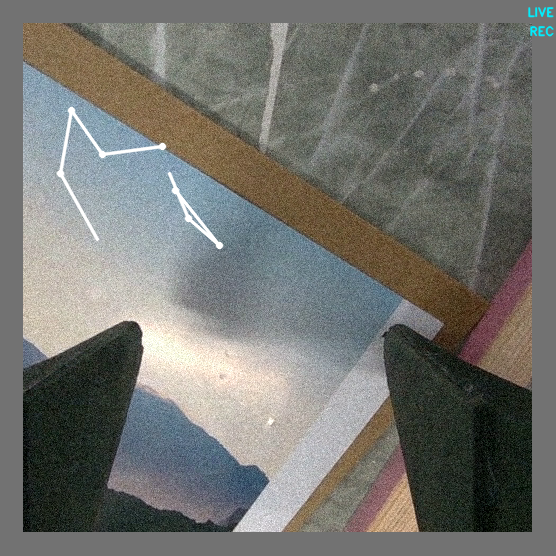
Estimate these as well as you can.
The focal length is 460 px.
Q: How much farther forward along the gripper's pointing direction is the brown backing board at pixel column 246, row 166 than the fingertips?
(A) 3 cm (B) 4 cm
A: B
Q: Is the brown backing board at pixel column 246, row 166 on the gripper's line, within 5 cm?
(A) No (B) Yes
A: B
